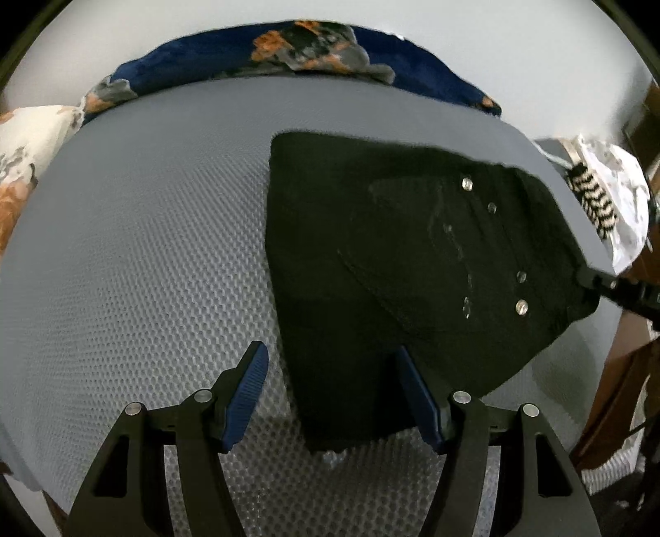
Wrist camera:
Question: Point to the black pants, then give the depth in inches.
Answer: (413, 247), 6.2 inches

